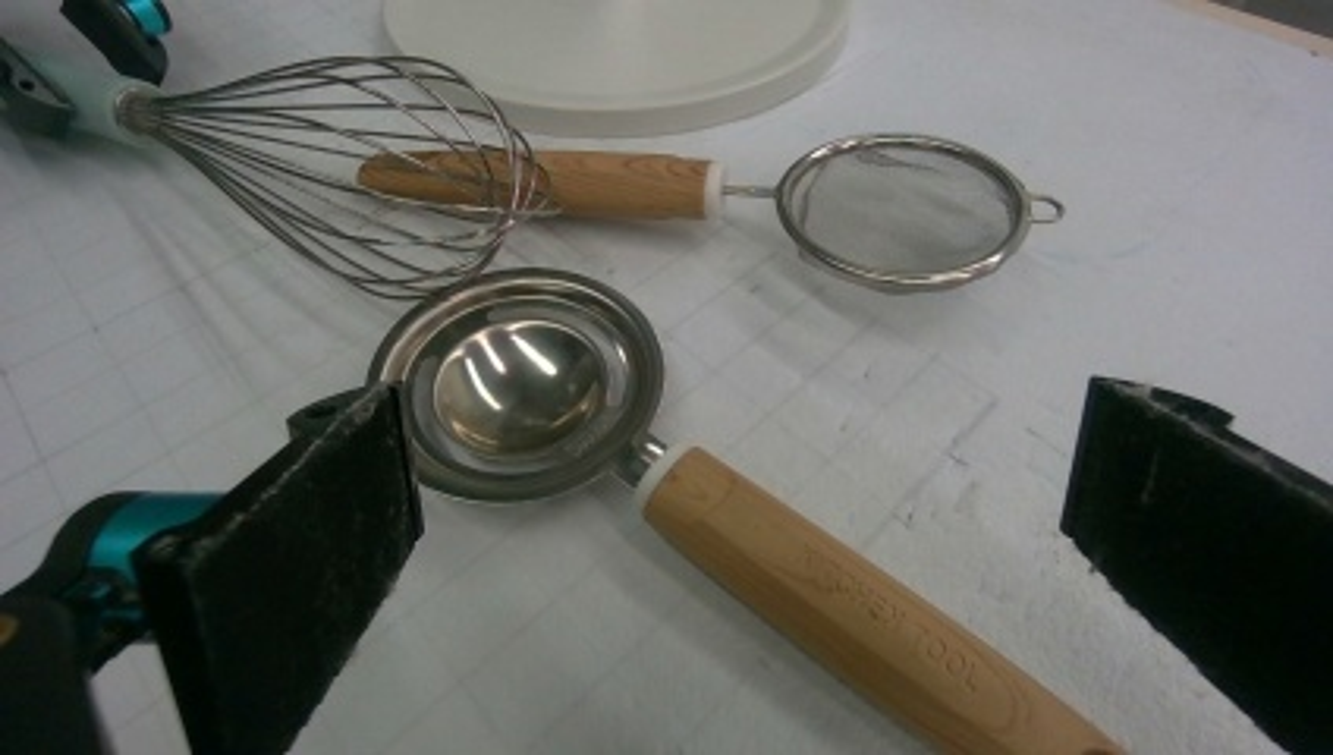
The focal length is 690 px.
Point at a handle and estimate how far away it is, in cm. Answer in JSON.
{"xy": [881, 637], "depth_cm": 12.3}
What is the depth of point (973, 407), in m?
0.172
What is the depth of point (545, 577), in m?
0.149
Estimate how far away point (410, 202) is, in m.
0.224
